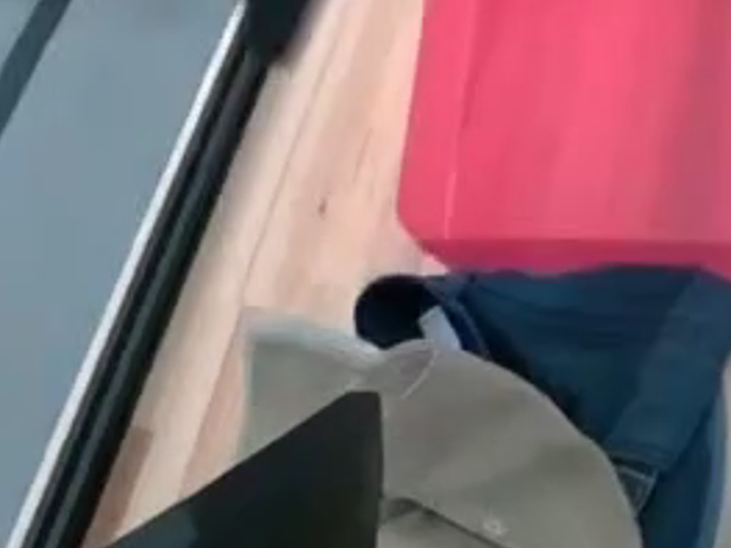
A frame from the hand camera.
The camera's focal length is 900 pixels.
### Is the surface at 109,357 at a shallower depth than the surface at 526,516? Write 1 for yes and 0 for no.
0

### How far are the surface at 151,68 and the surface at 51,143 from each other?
My estimate is 0.23 metres.

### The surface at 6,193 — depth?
Roughly 1.75 metres from the viewpoint.

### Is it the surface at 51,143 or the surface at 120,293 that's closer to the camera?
That's the surface at 120,293.

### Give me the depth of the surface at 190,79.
Approximately 1.73 metres.

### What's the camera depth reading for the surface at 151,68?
Roughly 1.77 metres.

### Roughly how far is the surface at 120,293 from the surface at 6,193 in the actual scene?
Straight line: 1.34 metres.

